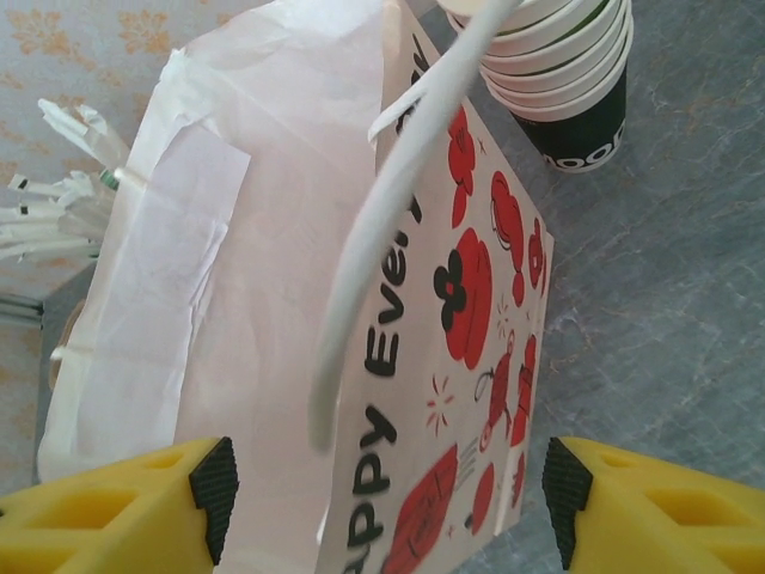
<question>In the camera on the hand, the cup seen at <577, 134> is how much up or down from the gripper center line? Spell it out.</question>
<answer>up by three centimetres</answer>
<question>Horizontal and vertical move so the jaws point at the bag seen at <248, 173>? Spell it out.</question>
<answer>left by seven centimetres, then up by two centimetres</answer>
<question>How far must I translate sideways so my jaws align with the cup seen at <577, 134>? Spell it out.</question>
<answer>right by thirteen centimetres</answer>
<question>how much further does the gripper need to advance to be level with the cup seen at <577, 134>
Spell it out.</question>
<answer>twenty-five centimetres</answer>
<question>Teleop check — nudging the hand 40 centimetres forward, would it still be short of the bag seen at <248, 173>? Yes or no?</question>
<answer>no</answer>
